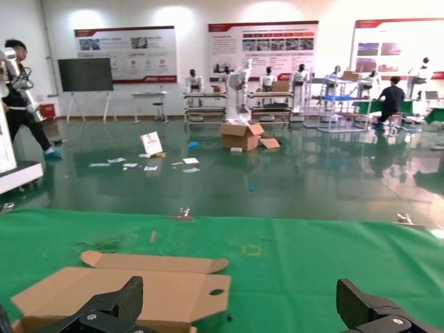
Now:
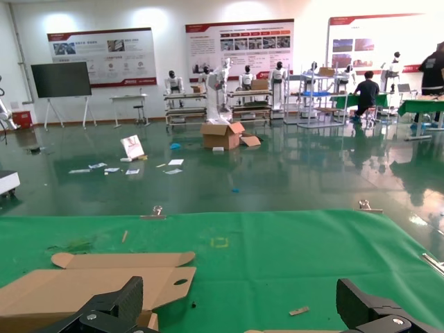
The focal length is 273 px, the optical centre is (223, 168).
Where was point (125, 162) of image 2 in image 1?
[143, 158]
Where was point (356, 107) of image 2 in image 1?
[379, 113]
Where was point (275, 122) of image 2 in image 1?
[294, 125]
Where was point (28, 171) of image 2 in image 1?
[50, 162]
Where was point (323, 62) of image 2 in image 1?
[347, 65]
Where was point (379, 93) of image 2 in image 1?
[405, 99]
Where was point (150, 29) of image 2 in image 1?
[173, 27]
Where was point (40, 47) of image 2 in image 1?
[67, 42]
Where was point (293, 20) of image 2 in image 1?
[317, 22]
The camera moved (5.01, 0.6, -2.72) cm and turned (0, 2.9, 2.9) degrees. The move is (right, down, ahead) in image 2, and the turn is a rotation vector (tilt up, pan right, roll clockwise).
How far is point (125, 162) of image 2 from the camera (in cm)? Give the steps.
Match in image 1: (143, 158)
Lens distortion: small
Without the rotation = (143, 158) rotated by (0, -2.9, -2.9) degrees = (127, 162)
Disparity in x = 127 - 125 = 2 px, too small to triangulate
Depth: about 410.7 cm
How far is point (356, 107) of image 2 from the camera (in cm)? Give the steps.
Match in image 1: (379, 113)
Lens distortion: small
Without the rotation = (379, 113) rotated by (0, -2.9, -2.9) degrees = (358, 107)
Disparity in x = 358 - 356 = 2 px, too small to triangulate
Depth: about 655.1 cm
